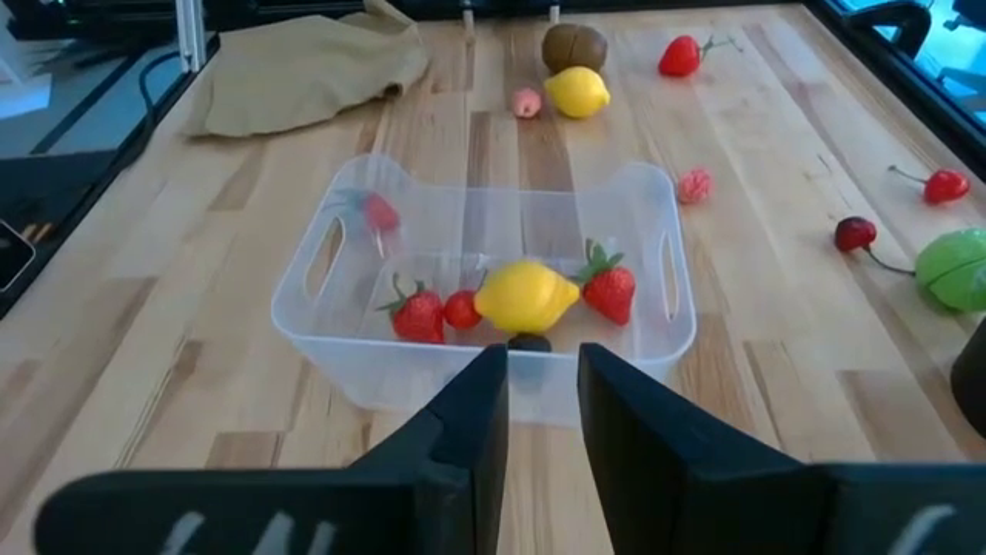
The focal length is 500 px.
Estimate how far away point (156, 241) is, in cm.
38.1
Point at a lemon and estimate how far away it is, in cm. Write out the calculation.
Pixel: (576, 87)
Edge pixels: (554, 104), (603, 80)
Span in the image = √((603 - 554)² + (104 - 80)²) = 55 px
Actual span ≈ 4.8 cm
Distance from the camera = focal length × actual span / span in the image = 500 × 4.8 / 55 = 43.6 cm
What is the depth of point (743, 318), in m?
0.321
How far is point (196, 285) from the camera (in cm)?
35.1
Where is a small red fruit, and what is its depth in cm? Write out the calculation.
Pixel: (607, 279)
Edge pixels: (598, 310), (615, 254)
Span in the image = √((615 - 598)² + (310 - 254)²) = 59 px
Actual span ≈ 3.8 cm
Distance from the camera = focal length × actual span / span in the image = 500 × 3.8 / 59 = 32.2 cm
